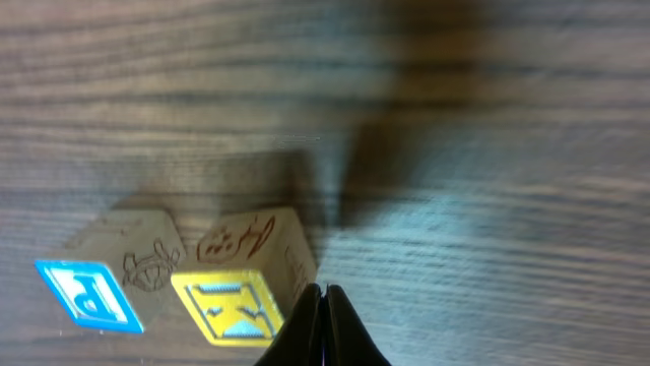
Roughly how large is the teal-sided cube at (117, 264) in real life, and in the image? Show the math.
Real size ≈ 4.0 cm
Edges: (91, 225), (153, 317)
Apparent size = √((153 - 91)² + (317 - 225)²) = 111 px
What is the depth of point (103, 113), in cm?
10.7
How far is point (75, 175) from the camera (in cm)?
12.3
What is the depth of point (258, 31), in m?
0.084
